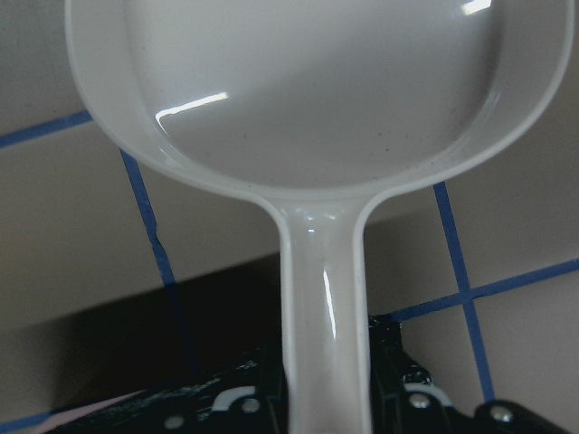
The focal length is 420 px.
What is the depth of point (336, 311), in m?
0.14
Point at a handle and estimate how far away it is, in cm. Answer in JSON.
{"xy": [324, 316], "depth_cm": 14.3}
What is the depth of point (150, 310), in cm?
35.0
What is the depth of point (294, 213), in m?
0.15
